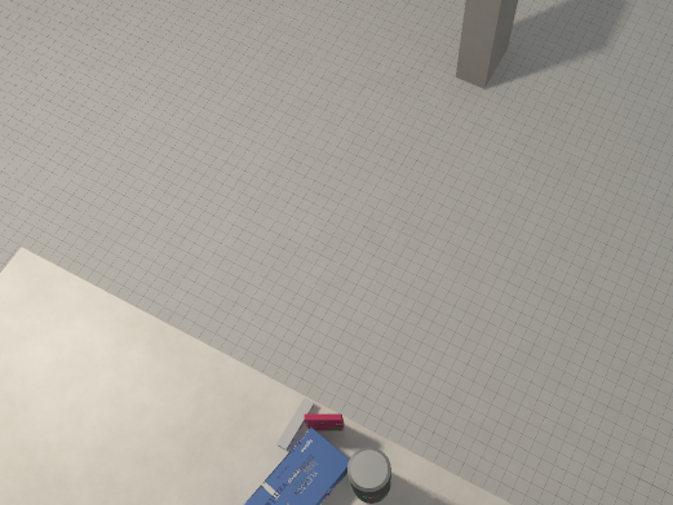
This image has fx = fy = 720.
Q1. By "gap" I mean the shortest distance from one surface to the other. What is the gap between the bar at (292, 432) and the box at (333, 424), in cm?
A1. 0.8 cm.

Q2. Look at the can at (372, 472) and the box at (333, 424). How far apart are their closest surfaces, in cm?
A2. 5.6 cm.

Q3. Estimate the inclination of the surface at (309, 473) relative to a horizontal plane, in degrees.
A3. 0°.

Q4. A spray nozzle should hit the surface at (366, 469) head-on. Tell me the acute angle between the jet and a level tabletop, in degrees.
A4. 90°.

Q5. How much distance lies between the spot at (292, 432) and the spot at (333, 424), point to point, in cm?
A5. 6.8 cm.

